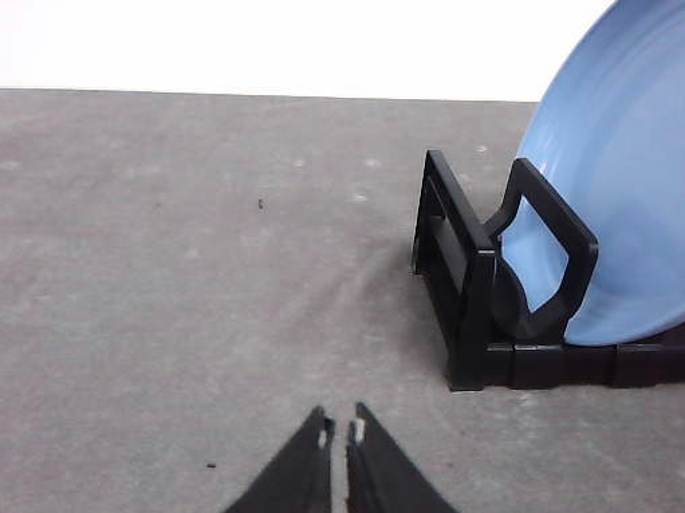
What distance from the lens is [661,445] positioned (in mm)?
272

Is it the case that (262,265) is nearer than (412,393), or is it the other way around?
(412,393)

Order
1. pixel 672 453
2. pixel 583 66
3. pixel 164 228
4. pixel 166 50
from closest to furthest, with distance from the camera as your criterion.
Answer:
pixel 672 453 < pixel 583 66 < pixel 164 228 < pixel 166 50

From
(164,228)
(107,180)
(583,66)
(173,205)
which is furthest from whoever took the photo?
(107,180)

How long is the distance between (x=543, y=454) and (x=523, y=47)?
556 mm

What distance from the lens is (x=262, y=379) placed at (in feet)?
0.980

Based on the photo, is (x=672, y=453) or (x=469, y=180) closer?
(x=672, y=453)

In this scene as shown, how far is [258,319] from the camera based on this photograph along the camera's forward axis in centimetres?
34.2

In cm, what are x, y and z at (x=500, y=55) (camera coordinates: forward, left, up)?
(70.5, -18.0, 22.9)

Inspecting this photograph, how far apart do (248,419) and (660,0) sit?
29.3cm

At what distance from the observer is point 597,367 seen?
0.298 meters

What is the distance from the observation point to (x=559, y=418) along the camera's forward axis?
284 mm

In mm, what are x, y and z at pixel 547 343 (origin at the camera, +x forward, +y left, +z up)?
(295, -99, -42)

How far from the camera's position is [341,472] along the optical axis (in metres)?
0.109

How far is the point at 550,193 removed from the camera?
31.5 cm

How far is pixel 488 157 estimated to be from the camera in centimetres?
57.2

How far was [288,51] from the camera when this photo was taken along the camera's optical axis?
0.693m

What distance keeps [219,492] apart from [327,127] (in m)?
0.449

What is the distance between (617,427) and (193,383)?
7.90 inches

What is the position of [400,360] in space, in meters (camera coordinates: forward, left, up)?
(0.316, -0.030, -0.055)

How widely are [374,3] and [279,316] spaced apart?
1.494ft

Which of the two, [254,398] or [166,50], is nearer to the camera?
[254,398]

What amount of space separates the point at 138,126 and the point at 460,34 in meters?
0.363
